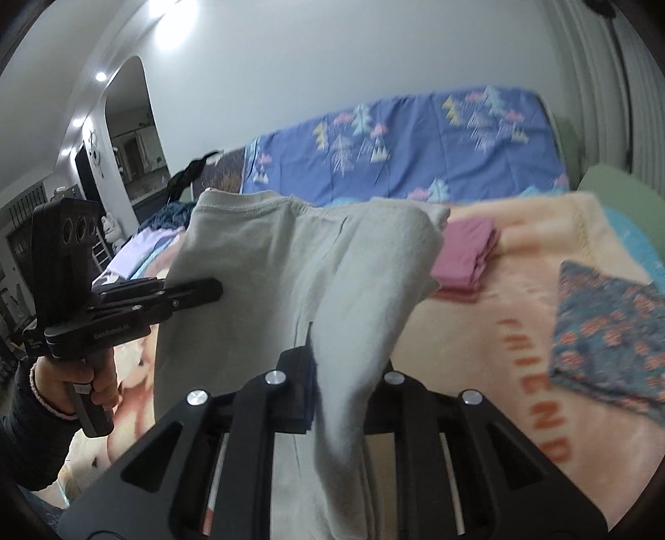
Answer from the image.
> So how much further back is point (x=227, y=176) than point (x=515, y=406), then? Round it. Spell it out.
Forty-four inches
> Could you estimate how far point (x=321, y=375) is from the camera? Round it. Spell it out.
Four inches
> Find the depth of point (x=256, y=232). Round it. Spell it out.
Eight inches
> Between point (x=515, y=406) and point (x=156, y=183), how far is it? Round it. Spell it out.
One hundred sixty-six inches
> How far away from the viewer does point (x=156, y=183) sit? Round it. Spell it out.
One hundred nineteen inches
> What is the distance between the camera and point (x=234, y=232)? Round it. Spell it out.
Eight inches
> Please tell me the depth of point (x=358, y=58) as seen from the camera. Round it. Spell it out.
Thirty-six inches
